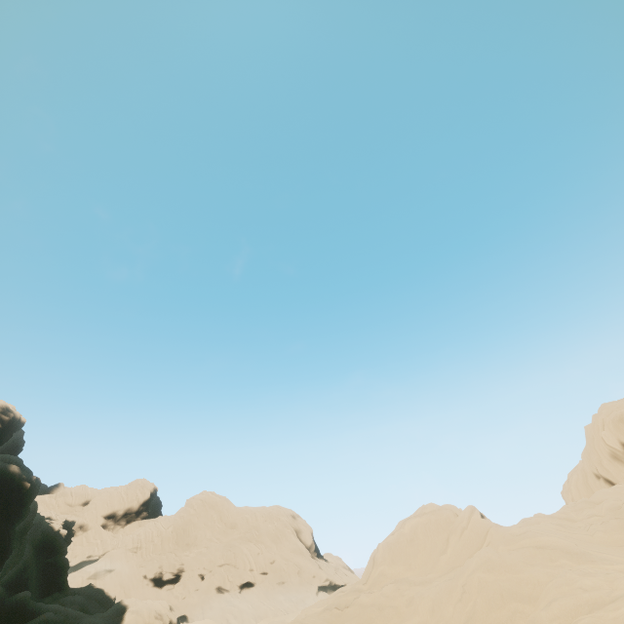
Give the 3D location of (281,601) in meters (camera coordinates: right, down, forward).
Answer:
(-5.54, 52.18, 56.31)

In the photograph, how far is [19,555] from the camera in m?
33.0

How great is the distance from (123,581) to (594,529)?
8075 centimetres

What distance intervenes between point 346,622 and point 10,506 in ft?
102

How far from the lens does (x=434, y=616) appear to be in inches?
591

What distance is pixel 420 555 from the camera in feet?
65.9

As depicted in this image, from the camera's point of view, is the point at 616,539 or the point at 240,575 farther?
the point at 240,575

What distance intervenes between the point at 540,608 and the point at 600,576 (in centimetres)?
243

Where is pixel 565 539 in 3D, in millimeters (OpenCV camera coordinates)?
(11841, 10655, 14602)

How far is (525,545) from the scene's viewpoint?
14961 mm

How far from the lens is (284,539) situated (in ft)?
224

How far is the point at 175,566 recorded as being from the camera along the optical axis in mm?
63625

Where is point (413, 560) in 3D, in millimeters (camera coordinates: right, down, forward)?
(6577, 16018, 20141)

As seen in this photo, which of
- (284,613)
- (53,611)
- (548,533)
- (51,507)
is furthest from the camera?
(51,507)

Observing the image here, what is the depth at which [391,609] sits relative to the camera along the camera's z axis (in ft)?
56.7

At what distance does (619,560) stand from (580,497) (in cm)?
2026

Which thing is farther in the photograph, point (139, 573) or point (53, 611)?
point (139, 573)

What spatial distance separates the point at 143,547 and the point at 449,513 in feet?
255

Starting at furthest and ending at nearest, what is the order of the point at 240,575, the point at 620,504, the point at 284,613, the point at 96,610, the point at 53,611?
the point at 240,575 > the point at 284,613 > the point at 96,610 > the point at 53,611 > the point at 620,504

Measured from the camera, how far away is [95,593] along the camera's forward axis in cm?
4184

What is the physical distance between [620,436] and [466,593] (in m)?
19.2

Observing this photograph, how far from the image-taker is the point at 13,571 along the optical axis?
3491cm

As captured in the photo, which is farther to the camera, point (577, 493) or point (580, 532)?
point (577, 493)
